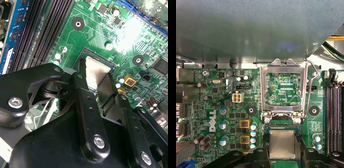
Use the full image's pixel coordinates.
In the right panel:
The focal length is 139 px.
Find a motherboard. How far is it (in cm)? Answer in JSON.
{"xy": [214, 91], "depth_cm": 16.7}
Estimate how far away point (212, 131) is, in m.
0.165
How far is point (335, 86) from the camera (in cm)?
16.0
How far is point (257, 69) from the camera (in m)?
0.167
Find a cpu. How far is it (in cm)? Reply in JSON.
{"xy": [282, 143], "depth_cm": 15.8}
